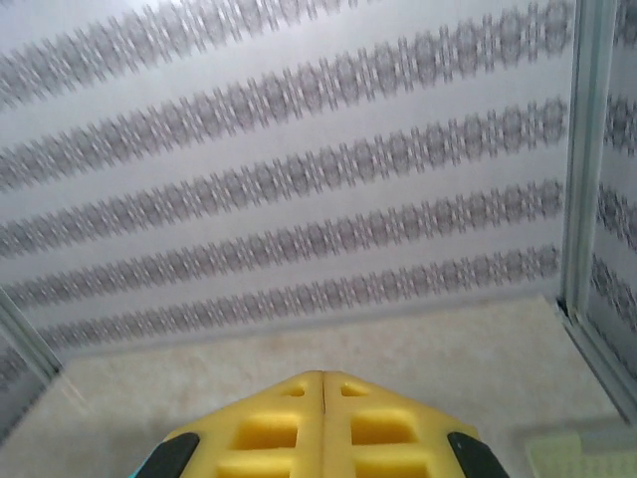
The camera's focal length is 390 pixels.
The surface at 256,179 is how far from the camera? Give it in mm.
Its depth is about 701 mm.
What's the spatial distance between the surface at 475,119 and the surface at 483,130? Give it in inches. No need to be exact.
I'd say 1 in.
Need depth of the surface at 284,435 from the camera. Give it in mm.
Around 72 mm.
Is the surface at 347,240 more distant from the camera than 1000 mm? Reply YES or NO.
NO
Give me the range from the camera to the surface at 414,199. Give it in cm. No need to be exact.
Roughly 70 cm.
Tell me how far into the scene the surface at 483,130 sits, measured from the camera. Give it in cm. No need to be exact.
About 62 cm from the camera.
